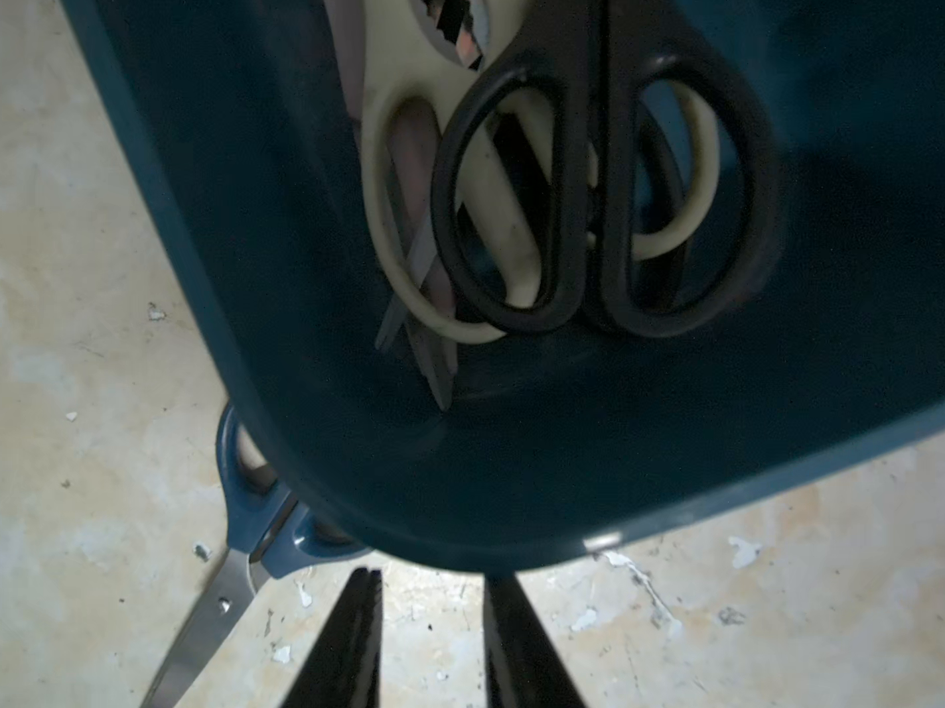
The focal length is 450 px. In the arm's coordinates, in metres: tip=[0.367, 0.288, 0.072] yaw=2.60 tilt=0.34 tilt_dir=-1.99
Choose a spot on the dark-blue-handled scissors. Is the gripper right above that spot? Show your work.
Dark-blue-handled scissors: at (279, 541)
Spot straight below the gripper: (433, 480)
Error right in the image ≈ -0.050 m
Error up in the image ≈ -0.017 m
Image right, in the arm's axes = (cos(yaw), sin(yaw)) = (cos(2.60), sin(2.60)) = (-0.857, 0.516)
Image up, in the arm's axes = (-sin(yaw), cos(yaw)) = (-0.516, -0.857)
Move = error right × image right + error up × image up = -0.050 × (-0.857, 0.516) + (-0.017) × (-0.516, -0.857) = (0.052, -0.011) m
Target = tip + move = (0.367, 0.288) + (0.052, -0.011) = (0.419, 0.277) m
Length of the move = √(0.052² + (-0.011)²) = 0.053 m
Lined up (within 0.02 m)? 0.053 ≥ 0.02, so no
